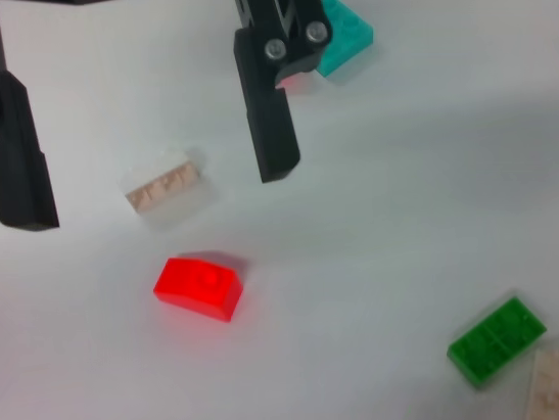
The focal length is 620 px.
Need depth of the spot at pixel column 66, row 159 from the camera. Give it in millimeters. Digits only.
290
What's the distance from my viewpoint to the spot at pixel column 171, row 201? Give it in millimeters. Digits only.
273
Looking at this photo, is the spot at pixel column 512, row 308 farther from the camera than the spot at pixel column 36, row 63? Write 1 for yes and 0 for no.
0
Camera-to-spot at pixel column 142, row 59 range? Give it in millimeters. Digits only.
313
What's the 3D distance the spot at pixel column 404, row 310 to the spot at pixel column 66, row 159? Give it in millimeters. Digits only.
167
Depth of the spot at pixel column 404, row 310 from the viewer? Give it in millimeters. Digits only.
238
what is distance between the spot at pixel column 36, row 63 and the spot at pixel column 142, row 59
Give it in millimeters. Digits only.
56
